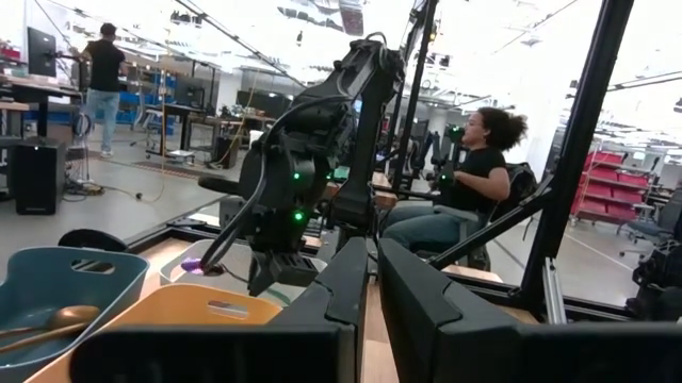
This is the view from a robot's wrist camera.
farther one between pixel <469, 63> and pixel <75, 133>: pixel <469, 63>
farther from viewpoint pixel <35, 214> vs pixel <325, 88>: pixel <35, 214>
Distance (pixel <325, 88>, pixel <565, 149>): 1.5 ft
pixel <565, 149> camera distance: 2.0 ft
